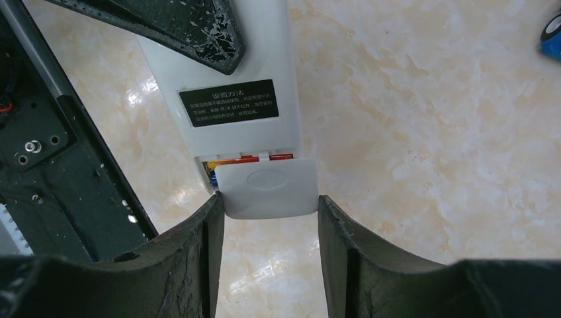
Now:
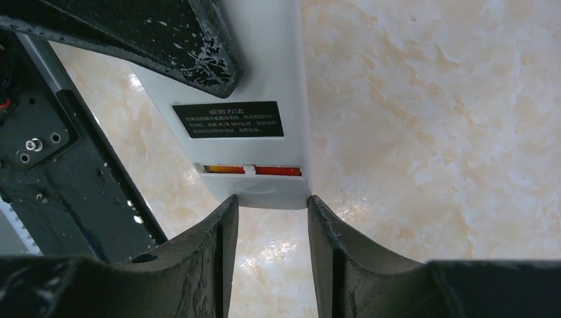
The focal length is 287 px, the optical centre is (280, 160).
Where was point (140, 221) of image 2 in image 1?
[134, 220]
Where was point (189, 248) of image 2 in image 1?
on the gripper
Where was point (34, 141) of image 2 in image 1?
[34, 143]
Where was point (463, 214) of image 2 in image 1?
[439, 208]
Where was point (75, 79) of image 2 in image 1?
[76, 85]
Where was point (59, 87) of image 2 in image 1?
[60, 92]
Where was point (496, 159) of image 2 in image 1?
[465, 156]
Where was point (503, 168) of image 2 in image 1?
[471, 164]
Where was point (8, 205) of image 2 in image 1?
[3, 206]
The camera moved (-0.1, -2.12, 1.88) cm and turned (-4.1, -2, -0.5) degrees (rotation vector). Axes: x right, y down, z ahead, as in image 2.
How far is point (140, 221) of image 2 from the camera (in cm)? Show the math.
Same point in image 1: (134, 220)
Lens distortion: small
With the camera's turn undone = (134, 220) rotated by (4.1, 2, 0.5) degrees = (148, 197)
Parallax in y = 197 − 221 = -24 px
Pixels from centre = 197 − 160 = 37 px
Depth = (focal length × move down − pixels from centre × move ahead) / parallax = (287 × (-2.12) − 37 × 1.88) / (-24) = (-608.44 − 69.56) / (-24) = -678 / (-24) = 28.2 cm
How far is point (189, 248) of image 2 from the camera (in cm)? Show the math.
Same point in image 1: it moves with the camera, so can't triangulate
Depth ≈ 8.0 cm
